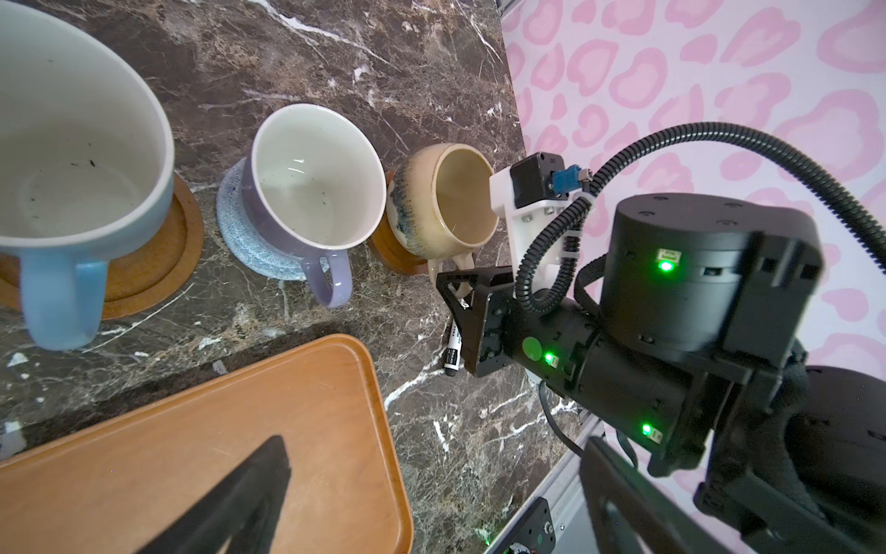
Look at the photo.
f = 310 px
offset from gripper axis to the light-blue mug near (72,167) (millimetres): 214 to the left; 59 up
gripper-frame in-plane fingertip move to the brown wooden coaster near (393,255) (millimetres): 40 to the left; 38 down
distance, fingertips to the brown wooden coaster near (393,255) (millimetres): 239
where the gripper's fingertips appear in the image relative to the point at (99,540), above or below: above
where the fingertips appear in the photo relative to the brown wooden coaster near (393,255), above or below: below
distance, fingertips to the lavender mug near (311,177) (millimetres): 243
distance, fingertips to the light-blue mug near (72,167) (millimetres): 258
